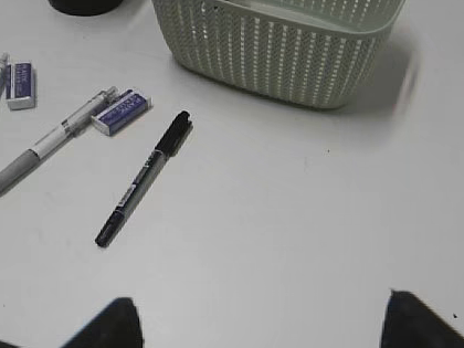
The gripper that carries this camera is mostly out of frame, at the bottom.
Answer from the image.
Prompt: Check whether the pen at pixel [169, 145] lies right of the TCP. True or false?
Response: False.

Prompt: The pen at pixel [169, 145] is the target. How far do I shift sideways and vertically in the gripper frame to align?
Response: 69 millimeters left and 45 millimeters down.

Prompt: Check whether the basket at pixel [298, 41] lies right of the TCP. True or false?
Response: True.

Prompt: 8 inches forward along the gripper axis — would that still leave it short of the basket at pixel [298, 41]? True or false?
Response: True.

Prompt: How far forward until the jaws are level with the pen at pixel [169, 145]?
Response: 311 millimeters.

